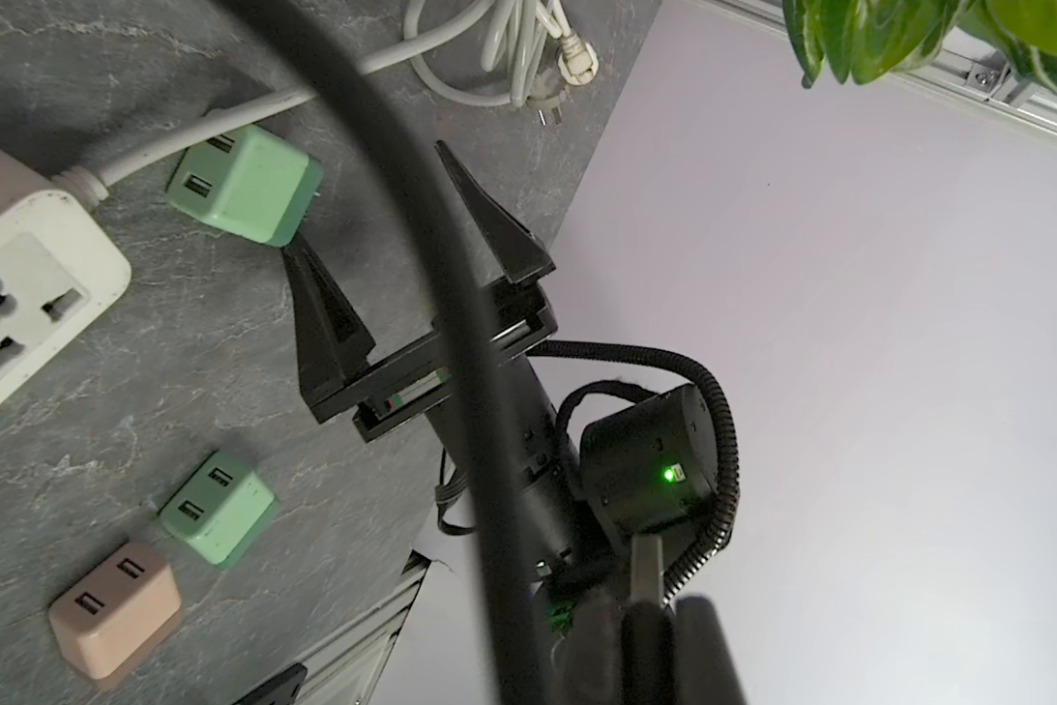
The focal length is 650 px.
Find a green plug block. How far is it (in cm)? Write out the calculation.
Pixel: (247, 182)
Opposite edges: (221, 229), (269, 134)
Apparent size = sqrt((269 - 221)**2 + (229 - 134)**2) = 106 px
Real size ~ 3.9 cm
Depth = focal length * real size / apparent size = 650 * 3.9 / 106 = 23.9 cm
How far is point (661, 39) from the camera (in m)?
0.785
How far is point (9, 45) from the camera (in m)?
0.186
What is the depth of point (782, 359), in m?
0.728
